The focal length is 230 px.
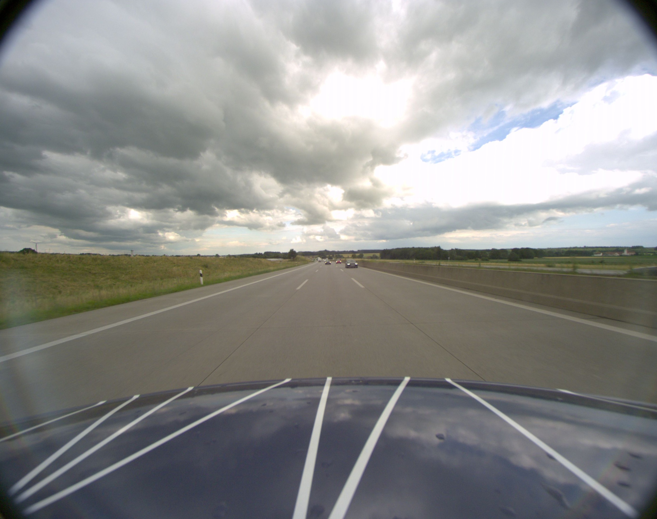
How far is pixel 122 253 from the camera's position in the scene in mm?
35657

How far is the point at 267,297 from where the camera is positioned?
10.5m

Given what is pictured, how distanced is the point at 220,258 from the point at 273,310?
2761 inches

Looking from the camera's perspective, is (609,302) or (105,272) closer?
(609,302)

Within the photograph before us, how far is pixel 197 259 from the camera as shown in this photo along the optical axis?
55.7m

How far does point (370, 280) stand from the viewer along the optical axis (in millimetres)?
16873

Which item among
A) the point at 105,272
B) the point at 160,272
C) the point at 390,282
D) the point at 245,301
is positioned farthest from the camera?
the point at 160,272

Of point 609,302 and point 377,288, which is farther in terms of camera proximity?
point 377,288

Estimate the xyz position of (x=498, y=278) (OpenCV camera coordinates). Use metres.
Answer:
(6.25, 0.62, 8.57)

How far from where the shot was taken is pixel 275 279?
2010 centimetres

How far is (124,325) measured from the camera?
6.46 m

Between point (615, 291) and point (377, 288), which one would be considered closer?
point (615, 291)

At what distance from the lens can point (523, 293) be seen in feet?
24.2

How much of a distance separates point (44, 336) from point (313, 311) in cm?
678

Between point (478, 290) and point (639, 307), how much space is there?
4970 millimetres

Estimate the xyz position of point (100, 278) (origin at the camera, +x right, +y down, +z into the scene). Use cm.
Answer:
(-2655, 188, 2668)

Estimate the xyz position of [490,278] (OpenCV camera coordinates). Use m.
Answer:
(6.24, 0.65, 8.97)

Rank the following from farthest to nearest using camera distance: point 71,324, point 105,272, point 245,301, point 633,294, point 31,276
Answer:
point 105,272, point 31,276, point 245,301, point 71,324, point 633,294

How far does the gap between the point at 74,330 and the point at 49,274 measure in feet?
87.3

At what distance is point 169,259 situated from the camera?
4581cm

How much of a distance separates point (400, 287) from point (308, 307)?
632cm

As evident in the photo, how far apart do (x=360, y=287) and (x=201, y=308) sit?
7857 mm

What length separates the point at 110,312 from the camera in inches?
324
